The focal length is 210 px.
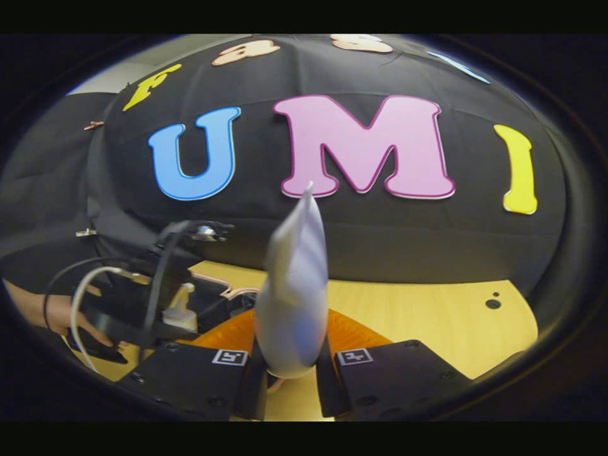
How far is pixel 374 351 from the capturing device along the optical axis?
7.0cm

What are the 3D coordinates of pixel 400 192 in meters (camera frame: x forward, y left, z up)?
(0.373, -0.198, 0.083)

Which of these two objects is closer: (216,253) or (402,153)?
(402,153)

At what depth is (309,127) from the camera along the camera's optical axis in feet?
1.26

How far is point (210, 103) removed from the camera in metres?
0.42

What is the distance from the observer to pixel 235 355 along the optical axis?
6.6 cm

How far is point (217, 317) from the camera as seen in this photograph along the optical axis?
1.136 feet

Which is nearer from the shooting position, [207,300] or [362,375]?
[362,375]

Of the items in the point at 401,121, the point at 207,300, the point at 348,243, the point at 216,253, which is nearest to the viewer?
the point at 401,121

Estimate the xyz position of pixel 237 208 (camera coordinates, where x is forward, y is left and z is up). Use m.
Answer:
(0.496, 0.170, 0.059)

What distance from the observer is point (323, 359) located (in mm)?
74

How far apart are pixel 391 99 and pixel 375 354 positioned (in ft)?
1.57

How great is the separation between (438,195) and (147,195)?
806mm

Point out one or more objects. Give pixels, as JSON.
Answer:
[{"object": "white tube", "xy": [294, 278]}]

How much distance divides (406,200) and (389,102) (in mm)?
244

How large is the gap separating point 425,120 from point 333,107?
0.20 m

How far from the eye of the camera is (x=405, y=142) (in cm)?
33.9

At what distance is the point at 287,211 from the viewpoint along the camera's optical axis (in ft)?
1.52
